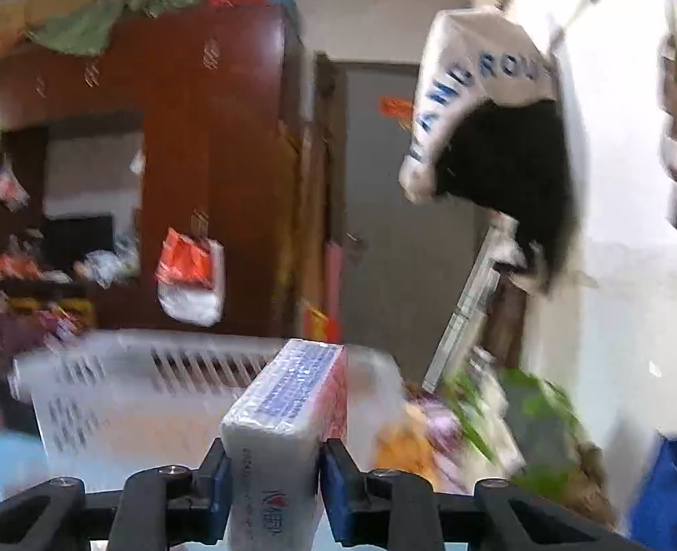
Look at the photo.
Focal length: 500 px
Out of the spot at pixel <568, 220> and the spot at pixel <161, 444>, which is closer in? Reply in plain English.

Depth-wise, of the spot at pixel <568, 220> and the spot at pixel <161, 444>, the nearer is the spot at pixel <161, 444>.

does the spot at pixel <180, 199> sit closer to the lens than the spot at pixel <630, 96> does

no

distance the spot at pixel <568, 220> and the spot at pixel <161, 444>
(Unit: metres) Reply in plain English.

The spot at pixel <161, 444> lies at a distance from the spot at pixel <568, 220> of about 1.28 m.

Tell me the distance between the camera and the spot at pixel <263, 235>. (Unit: metres) Reply in plain English.

The z-distance from the camera to the spot at pixel <263, 235> is 2.52 m.

How far away does the spot at pixel <427, 345> sit from the point where this was shot (metres)? Reply in plain English.

The spot at pixel <427, 345> is at a depth of 2.76 m.

Report the depth value at the spot at pixel <375, 128>. (Unit: metres) Reply in plain English.

Measured from the camera, the spot at pixel <375, 128> is 2.75 m away.

Based on this photo, what's the distance between the spot at pixel <375, 128> and the spot at pixel <263, 235> (metres)? Reply in plain English.

Taking depth into account, the spot at pixel <375, 128> and the spot at pixel <263, 235> are 0.90 m apart.

